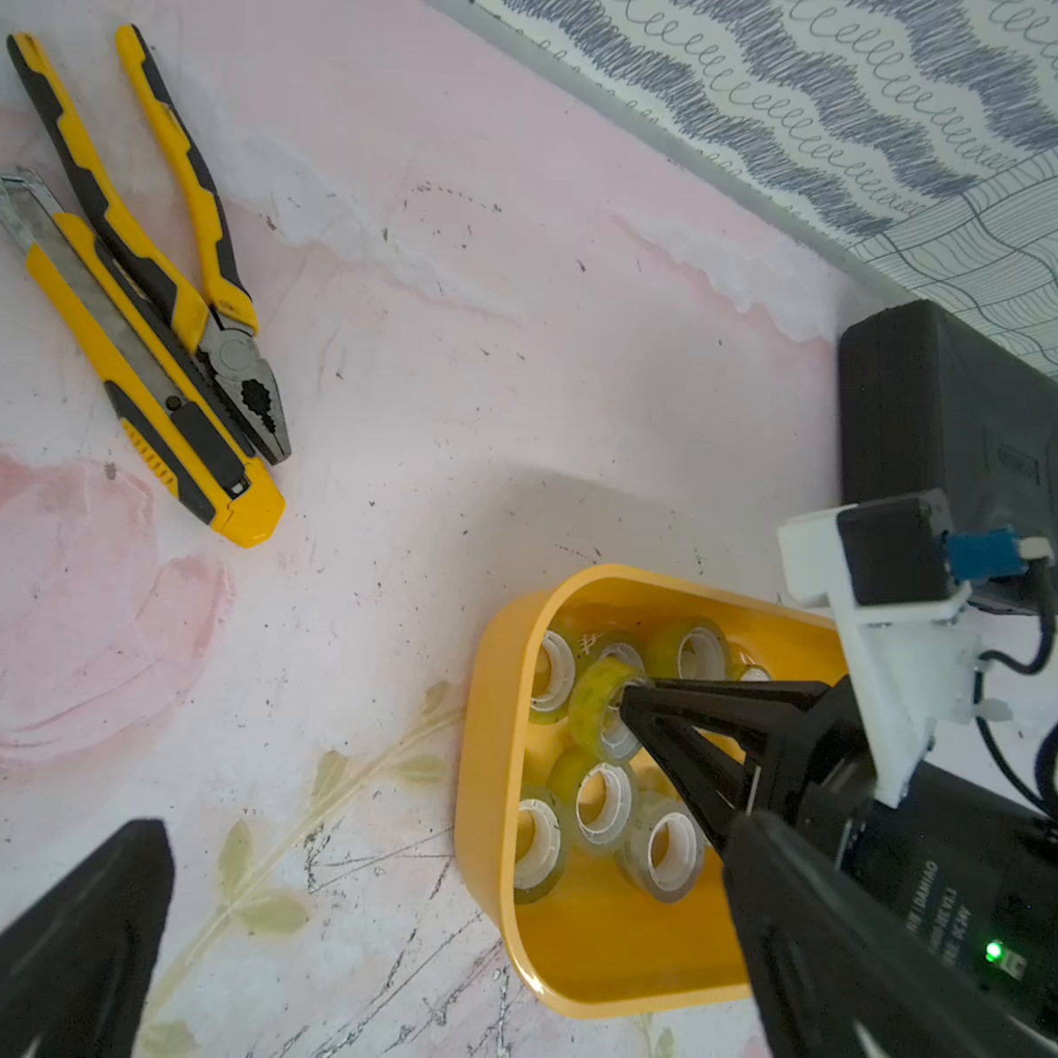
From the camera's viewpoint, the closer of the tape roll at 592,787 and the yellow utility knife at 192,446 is the yellow utility knife.
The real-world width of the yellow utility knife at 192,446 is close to 3.0cm.
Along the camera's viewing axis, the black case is 41.3cm out.
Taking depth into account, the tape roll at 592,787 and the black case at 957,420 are 35.5cm apart.
